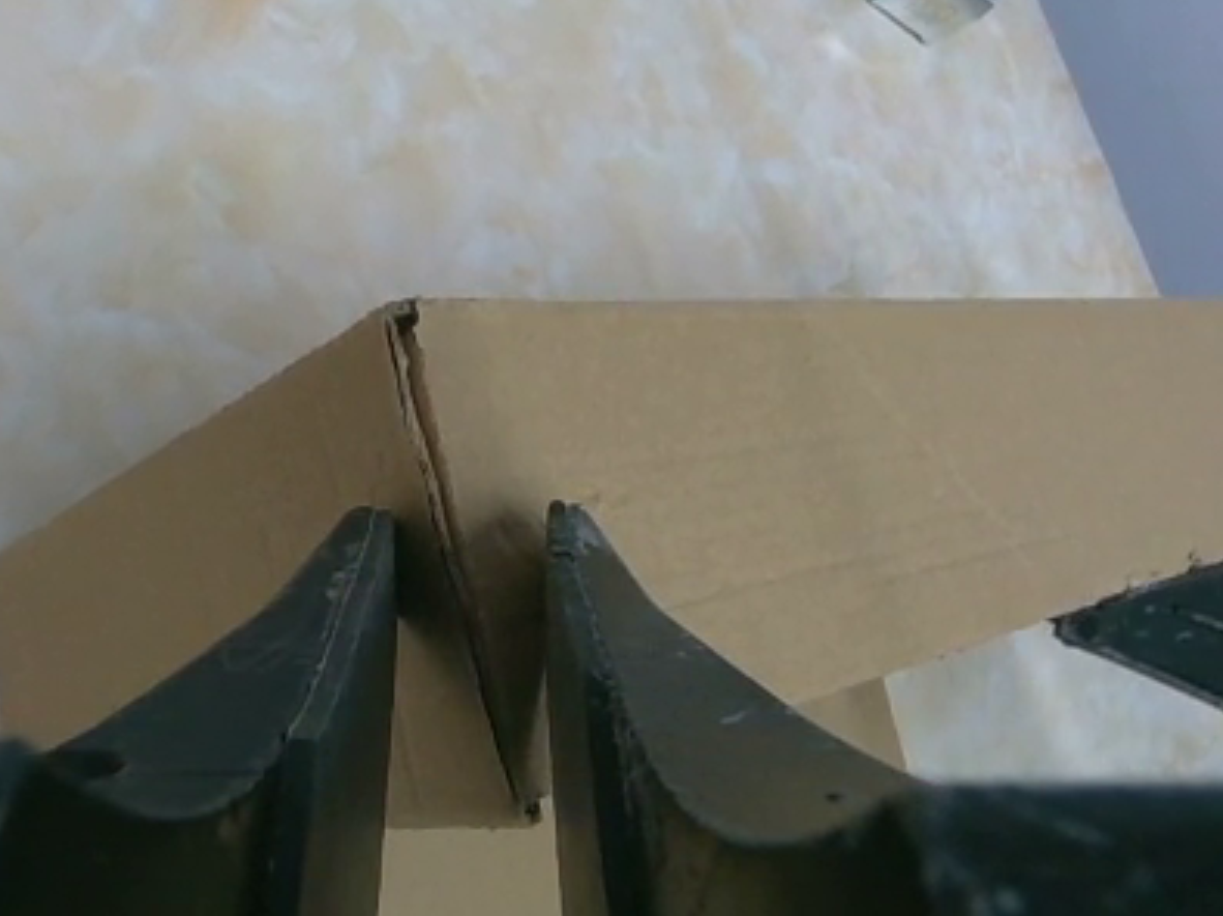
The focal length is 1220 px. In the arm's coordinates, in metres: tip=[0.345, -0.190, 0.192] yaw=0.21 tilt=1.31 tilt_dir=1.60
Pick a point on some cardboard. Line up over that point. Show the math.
Cardboard: at (855, 489)
Spot straight below the gripper: (467, 540)
Error right in the picture ≈ 0.071 m
Error up in the picture ≈ 0.019 m
Picture right, in the arm's axes = (cos(yaw), sin(yaw)) = (cos(0.21), sin(0.21)) = (0.978, 0.208)
Picture up, in the arm's axes = (-sin(yaw), cos(yaw)) = (-0.208, 0.978)
Move = error right · picture right + error up · picture up = 0.071 · (0.978, 0.208) + 0.019 · (-0.208, 0.978) = (0.065, 0.033) m
Goal = tip + move = (0.345, -0.190) + (0.065, 0.033) = (0.410, -0.157) m
Distance to move = √(0.065² + 0.033²) = 0.073 m
Lined up before moving (within 0.02 m)? 0.073 ≥ 0.02, so no
